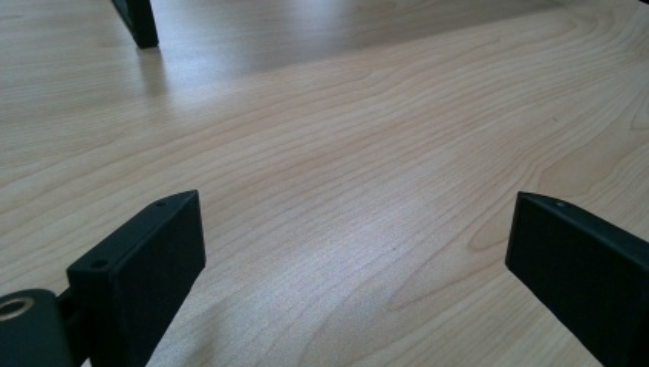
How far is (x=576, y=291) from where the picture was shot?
2.88 inches

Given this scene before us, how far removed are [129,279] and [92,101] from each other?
0.591 ft

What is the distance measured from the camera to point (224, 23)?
273mm

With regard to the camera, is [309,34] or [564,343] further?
[309,34]

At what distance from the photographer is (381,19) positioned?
31.8cm

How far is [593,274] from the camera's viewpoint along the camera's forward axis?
6.8cm

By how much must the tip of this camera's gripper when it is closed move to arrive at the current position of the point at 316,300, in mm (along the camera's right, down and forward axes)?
(-13, 40, 23)

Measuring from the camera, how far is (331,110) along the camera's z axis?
8.58 inches

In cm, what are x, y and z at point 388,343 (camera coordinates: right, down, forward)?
(2.5, 6.2, 12.9)

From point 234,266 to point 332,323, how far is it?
0.154 feet

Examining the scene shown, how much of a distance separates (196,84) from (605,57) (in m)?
0.39

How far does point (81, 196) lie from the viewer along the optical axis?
0.15 m

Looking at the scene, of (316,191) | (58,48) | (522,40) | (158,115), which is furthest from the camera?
(522,40)

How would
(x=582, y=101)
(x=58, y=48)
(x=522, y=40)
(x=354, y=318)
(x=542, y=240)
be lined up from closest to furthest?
(x=542, y=240)
(x=354, y=318)
(x=58, y=48)
(x=582, y=101)
(x=522, y=40)

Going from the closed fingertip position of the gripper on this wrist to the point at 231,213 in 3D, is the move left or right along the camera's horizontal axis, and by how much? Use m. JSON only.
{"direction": "left", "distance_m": 0.054}

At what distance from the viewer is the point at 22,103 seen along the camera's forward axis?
0.19m

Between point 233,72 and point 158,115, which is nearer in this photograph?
point 158,115

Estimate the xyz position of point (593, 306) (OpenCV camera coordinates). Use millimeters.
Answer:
(56, 26, 69)

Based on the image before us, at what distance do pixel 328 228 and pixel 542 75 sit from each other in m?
0.26

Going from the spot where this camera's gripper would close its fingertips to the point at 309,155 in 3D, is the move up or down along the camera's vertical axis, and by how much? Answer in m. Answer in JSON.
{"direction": "up", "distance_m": 0.024}

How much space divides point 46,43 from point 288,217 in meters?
0.22

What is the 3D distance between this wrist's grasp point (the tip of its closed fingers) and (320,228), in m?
0.05

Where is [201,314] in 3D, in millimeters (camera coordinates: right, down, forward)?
(-47, 50, 127)

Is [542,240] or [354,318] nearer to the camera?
[542,240]

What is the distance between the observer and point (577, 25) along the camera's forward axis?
381 millimetres

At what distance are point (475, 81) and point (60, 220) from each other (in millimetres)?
284

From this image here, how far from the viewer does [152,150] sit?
177 mm
